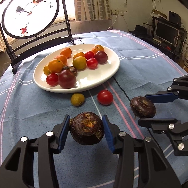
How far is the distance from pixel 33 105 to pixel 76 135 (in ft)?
0.502

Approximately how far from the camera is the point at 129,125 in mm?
143

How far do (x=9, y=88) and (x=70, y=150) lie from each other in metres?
0.322

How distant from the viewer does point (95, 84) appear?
0.544ft

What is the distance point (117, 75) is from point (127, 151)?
0.630 ft

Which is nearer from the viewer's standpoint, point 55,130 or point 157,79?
point 55,130

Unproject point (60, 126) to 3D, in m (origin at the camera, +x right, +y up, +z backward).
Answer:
(-0.035, -0.035, -0.085)

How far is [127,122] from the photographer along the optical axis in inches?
5.80

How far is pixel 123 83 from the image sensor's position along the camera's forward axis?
0.680 feet

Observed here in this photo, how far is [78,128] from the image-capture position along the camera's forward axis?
94 mm

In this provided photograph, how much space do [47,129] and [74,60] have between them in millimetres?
180

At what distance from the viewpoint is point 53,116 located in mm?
158

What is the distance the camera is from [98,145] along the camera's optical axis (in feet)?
0.402

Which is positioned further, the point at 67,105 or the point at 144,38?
the point at 144,38

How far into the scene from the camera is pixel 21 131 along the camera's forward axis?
0.129 metres

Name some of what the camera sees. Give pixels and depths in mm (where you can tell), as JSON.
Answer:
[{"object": "white oval plate", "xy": [101, 79]}, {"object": "small yellow-green fruit", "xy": [77, 99], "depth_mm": 161}, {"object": "dark brown water chestnut", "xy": [87, 128]}, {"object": "red tomato", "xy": [105, 97], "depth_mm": 160}, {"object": "round painted screen", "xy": [29, 17]}, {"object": "monitor", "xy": [166, 33]}]

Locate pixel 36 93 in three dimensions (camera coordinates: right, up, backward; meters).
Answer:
(-0.151, 0.002, -0.201)

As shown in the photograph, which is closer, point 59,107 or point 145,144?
point 145,144
